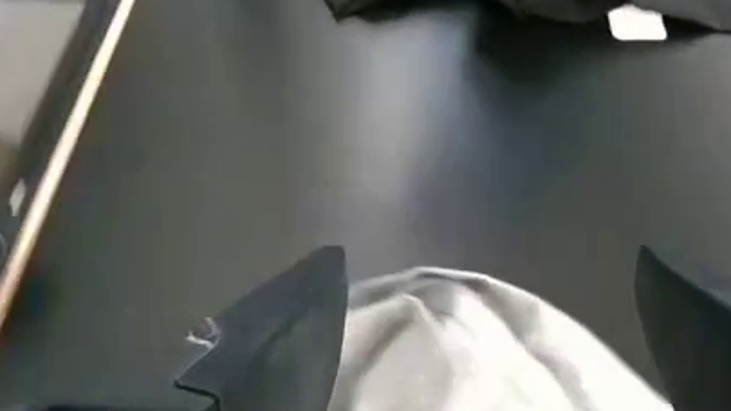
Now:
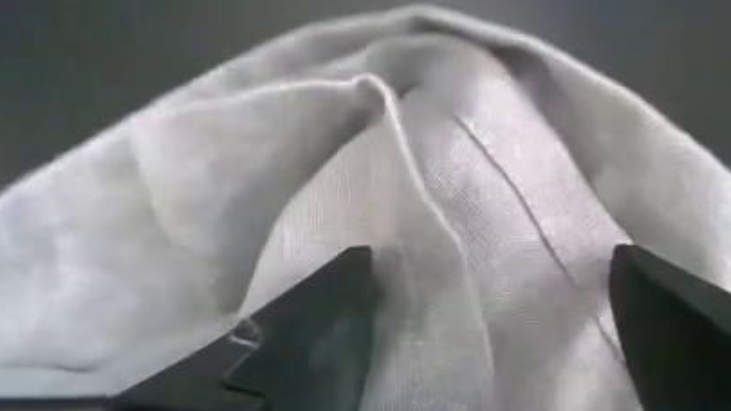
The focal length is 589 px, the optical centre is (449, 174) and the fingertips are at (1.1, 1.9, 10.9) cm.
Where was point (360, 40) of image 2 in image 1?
[390, 288]
